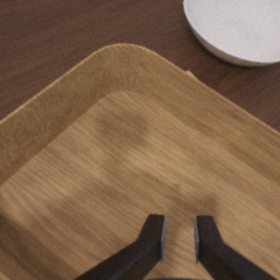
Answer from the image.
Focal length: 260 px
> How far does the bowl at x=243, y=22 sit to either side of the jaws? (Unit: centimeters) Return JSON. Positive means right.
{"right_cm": 9.1}
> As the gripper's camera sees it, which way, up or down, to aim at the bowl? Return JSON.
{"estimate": "up"}
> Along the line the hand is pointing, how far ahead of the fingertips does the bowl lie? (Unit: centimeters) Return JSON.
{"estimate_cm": 29.6}
